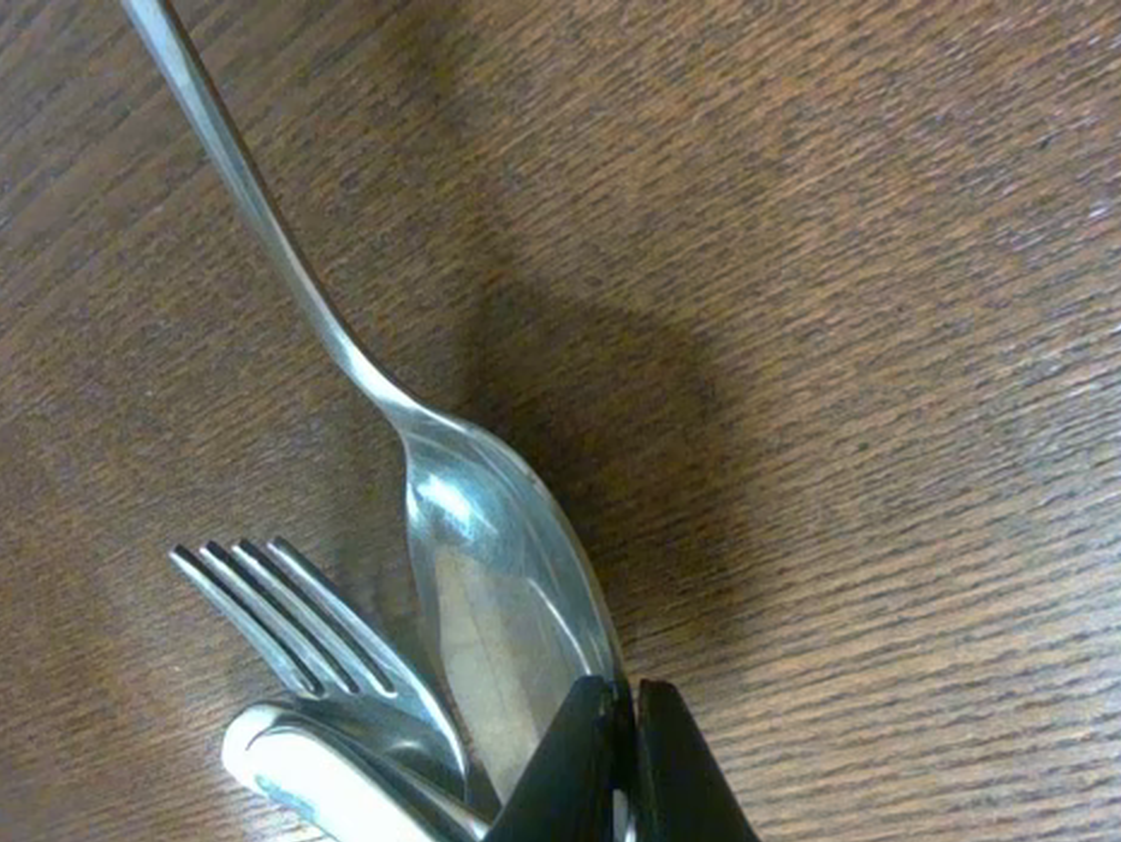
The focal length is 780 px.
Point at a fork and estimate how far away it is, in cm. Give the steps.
Position in the image: (342, 669)
Edge pixels: (221, 546), (468, 800)
Size in the image = sqrt((468 - 221)**2 + (800 - 546)**2) = 354 px
Real size ~ 5.8 cm
Distance = focal length * real size / size in the image = 780 * 5.8 / 354 = 12.8 cm
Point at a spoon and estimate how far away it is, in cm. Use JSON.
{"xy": [518, 626], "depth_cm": 11.0}
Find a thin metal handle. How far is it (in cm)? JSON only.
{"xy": [203, 109], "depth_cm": 10.9}
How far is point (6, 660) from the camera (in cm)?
15.4
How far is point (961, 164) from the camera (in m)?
0.084
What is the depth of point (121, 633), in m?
0.142
